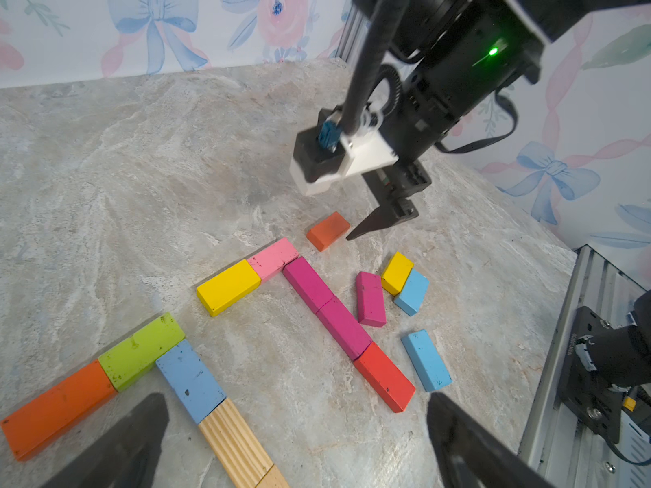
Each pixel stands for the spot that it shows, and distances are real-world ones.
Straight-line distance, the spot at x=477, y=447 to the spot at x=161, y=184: 37.3 cm.
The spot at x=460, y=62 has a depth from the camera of 21.3 cm.
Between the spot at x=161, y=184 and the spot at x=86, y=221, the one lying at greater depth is the spot at x=161, y=184.
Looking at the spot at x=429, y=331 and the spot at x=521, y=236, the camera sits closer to the spot at x=429, y=331.
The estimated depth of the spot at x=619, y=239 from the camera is 59.6 cm.
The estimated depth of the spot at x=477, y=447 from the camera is 7.3 cm.
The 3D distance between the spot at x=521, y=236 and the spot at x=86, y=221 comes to 68.5 cm.
